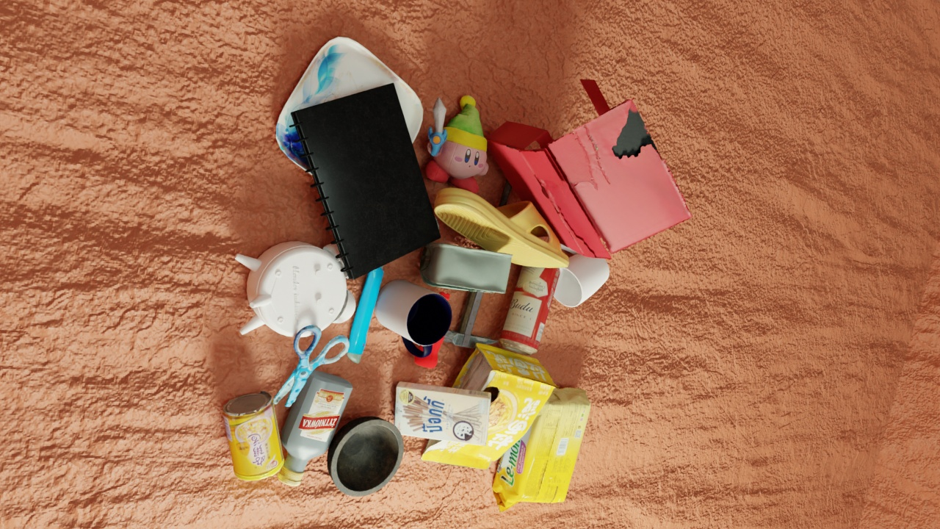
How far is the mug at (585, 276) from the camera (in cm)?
121.8
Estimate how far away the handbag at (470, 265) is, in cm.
102.8
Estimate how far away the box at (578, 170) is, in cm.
98.0
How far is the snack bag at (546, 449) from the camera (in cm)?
126.0
